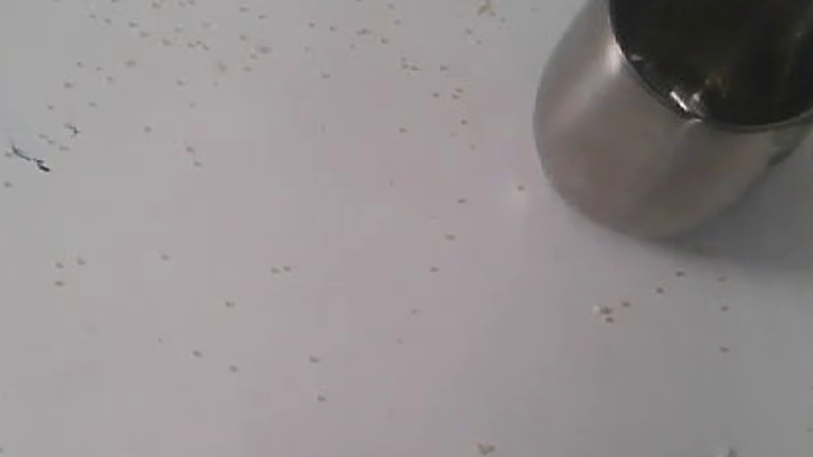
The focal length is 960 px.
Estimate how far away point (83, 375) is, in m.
0.277
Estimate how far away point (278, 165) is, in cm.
30.8
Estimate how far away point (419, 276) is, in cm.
29.9
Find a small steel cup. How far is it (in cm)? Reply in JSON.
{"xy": [706, 55], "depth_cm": 29.5}
